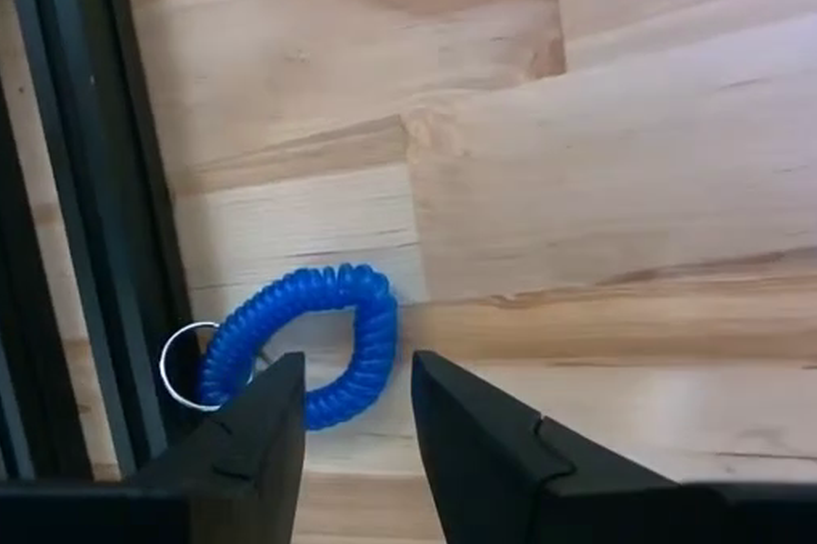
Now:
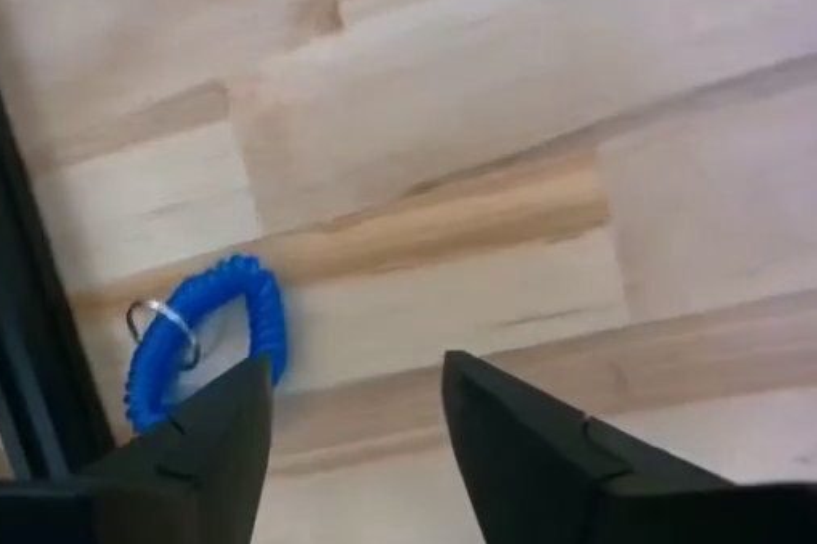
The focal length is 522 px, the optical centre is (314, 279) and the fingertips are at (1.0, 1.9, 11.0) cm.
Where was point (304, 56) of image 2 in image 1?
[509, 102]
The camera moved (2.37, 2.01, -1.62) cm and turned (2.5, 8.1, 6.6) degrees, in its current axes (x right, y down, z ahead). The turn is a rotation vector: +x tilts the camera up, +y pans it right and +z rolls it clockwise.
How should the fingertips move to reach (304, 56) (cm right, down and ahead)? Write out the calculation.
Same point in image 1: (509, 102)
Lens distortion: small
Corrected for the turn = (509, 102) rotated by (-2.5, -8.1, -6.6) degrees = (408, 117)
Shift in x = 408 - 304 = 104 px
Pixels from centre = 408 - 314 = 94 px
Depth = (focal length · move right - pixels from centre · move ahead) / shift = (522 · 2.37 - 94 · (-1.62)) / 104 = (1237.14 - (-152.28)) / 104 = 1389.42 / 104 = 13.4 cm
Right of the camera = (x - centre x) · depth / focal length = (304 - 314) · 13.4 / 522 = -0.3 cm
Down from the camera = (y - centre y) · depth / focal length = (56 - 279) · 13.4 / 522 = -5.7 cm
Offset = (right, down, depth) - fingertips = (-0.3, -5.7, 13.4) - (1.0, 1.9, 11.0) = (-1.3, -7.6, 2.4) cm
Between the fingers? no
